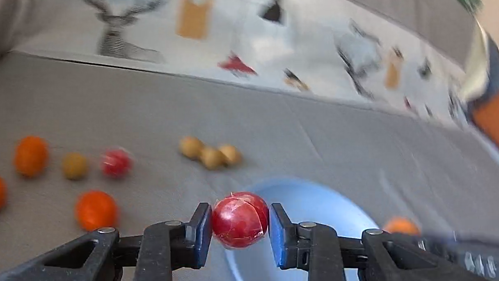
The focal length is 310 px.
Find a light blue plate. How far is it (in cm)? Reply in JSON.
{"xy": [316, 200], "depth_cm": 36.6}
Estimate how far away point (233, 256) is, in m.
0.26
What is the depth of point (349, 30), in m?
0.73
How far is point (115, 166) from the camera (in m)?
0.29
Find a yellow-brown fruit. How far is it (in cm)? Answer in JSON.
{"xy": [75, 166], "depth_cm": 27.6}
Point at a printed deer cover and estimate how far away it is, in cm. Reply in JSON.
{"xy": [119, 27], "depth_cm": 53.0}
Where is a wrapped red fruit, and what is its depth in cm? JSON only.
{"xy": [240, 218], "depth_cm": 13.9}
